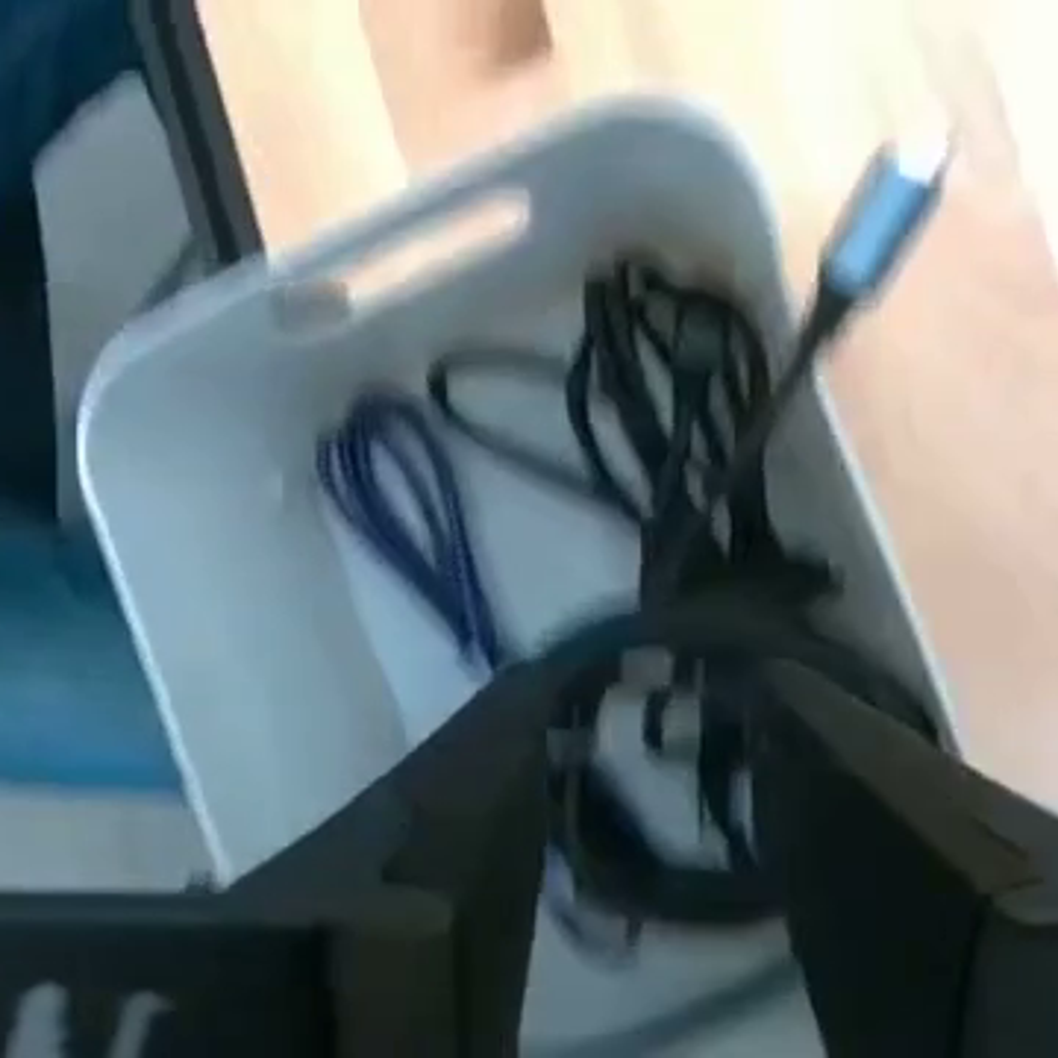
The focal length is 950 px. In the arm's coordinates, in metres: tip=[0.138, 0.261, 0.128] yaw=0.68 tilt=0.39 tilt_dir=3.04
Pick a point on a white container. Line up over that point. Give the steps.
White container: at (307, 674)
Going straight down, the gripper lands at: (743, 568)
Error right in the picture ≈ -0.097 m
Error up in the picture ≈ -0.024 m
Picture right, in the arm's axes = (cos(yaw), sin(yaw)) = (cos(0.68), sin(0.68)) = (0.778, 0.629)
Picture up, in the arm's axes = (-sin(yaw), cos(yaw)) = (-0.629, 0.778)
Move = error right * picture right + error up * picture up = -0.097 * (0.778, 0.629) + (-0.024) * (-0.629, 0.778) = (-0.060, -0.080) m
Goal = tip + move = (0.138, 0.261) + (-0.060, -0.080) = (0.078, 0.181) m
Distance to move = sqrt((-0.060)^2 + (-0.080)^2) = 0.100 m
Lined up to begin with (within 0.02 m)? 0.100 >= 0.02, so no
